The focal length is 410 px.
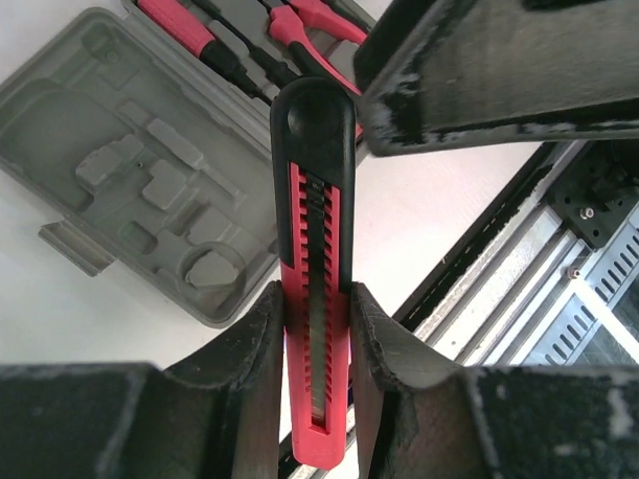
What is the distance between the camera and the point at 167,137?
0.276 meters

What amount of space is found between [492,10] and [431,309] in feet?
0.916

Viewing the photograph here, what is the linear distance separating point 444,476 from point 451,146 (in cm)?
5.8

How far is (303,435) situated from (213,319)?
0.124 m

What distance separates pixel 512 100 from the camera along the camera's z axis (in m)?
0.074

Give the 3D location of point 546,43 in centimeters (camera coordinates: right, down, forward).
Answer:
(3.9, -3.4, 6.9)

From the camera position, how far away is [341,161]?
117 mm

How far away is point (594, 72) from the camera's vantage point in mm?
70

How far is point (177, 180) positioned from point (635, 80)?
0.826 ft

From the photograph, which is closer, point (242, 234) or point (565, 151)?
point (242, 234)

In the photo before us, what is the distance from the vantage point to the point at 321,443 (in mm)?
168

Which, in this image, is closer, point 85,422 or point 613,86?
point 85,422

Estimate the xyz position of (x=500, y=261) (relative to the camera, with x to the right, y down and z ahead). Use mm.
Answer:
(153, 19, 342)

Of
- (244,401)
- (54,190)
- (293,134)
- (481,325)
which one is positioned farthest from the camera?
(481,325)

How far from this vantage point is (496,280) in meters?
0.339

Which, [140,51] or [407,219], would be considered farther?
[407,219]

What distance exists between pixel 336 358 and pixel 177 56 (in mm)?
233

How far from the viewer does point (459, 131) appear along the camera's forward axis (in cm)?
7.8

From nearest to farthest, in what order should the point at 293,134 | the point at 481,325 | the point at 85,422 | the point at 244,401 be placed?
the point at 85,422, the point at 244,401, the point at 293,134, the point at 481,325

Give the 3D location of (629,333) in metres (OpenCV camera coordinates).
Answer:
(0.280, 0.085, 0.360)

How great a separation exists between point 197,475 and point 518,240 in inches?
13.80

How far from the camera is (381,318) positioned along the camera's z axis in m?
0.106

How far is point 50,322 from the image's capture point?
0.264 metres
